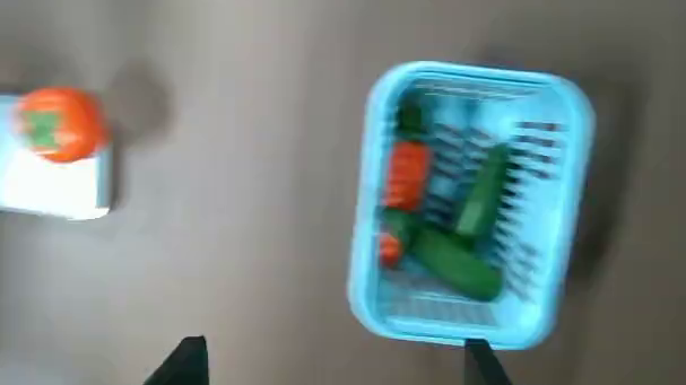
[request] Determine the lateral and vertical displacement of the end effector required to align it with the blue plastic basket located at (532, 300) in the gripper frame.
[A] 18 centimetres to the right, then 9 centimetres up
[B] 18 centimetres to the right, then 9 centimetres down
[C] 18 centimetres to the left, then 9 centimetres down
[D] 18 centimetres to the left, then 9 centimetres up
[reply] [B] 18 centimetres to the right, then 9 centimetres down
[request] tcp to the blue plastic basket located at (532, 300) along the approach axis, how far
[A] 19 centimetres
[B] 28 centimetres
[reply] [B] 28 centimetres
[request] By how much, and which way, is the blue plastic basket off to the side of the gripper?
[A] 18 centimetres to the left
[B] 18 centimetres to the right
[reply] [B] 18 centimetres to the right
